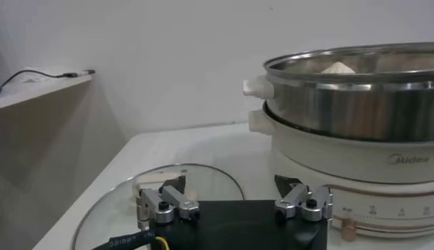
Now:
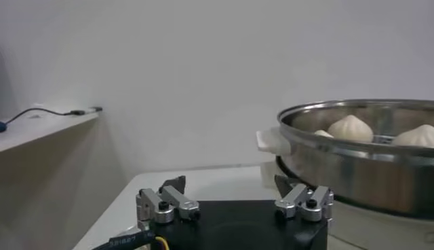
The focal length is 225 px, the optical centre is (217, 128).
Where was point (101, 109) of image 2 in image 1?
[94, 72]
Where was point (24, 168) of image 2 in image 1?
[25, 133]
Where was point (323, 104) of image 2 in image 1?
[309, 54]
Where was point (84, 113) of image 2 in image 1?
[77, 75]
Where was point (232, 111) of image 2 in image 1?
[225, 68]
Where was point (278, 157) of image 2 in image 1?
[265, 104]
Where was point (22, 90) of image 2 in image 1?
[10, 54]
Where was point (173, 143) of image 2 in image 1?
[167, 103]
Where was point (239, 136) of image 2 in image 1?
[232, 94]
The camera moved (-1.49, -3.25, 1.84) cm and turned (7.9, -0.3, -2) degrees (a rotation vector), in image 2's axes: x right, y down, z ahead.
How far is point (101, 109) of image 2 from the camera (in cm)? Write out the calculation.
Match in image 1: (94, 72)
Lens distortion: small
With the camera's turn undone = (94, 72) rotated by (-7.9, 0.3, 2) degrees = (100, 100)
Disparity in y = 100 - 109 = -9 px, too small to triangulate
Estimated depth: about 69.0 cm
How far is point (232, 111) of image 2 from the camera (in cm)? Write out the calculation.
Match in image 1: (225, 68)
Lens distortion: small
With the camera's turn undone = (225, 68) rotated by (-7.9, 0.3, 2) degrees = (227, 101)
Disparity in y = 101 - 111 = -10 px
Pixels from centre = 101 - 128 = -27 px
Depth = (focal length * move down - pixels from centre * move ahead) / disparity = (225 * (-3.25) - (-27) * 1.84) / (-10) = (-731.25 - (-49.68)) / (-10) = -681.57 / (-10) = 68.2 cm
